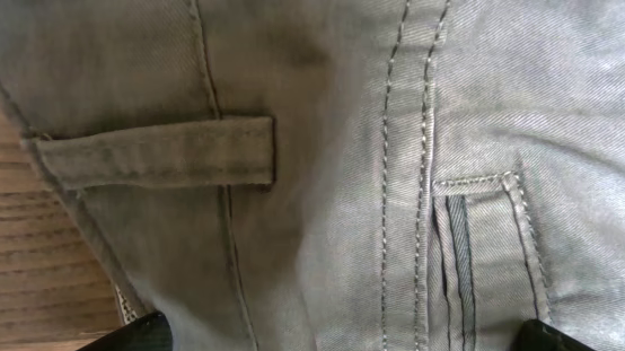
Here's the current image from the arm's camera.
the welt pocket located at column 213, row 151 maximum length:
2 inches.
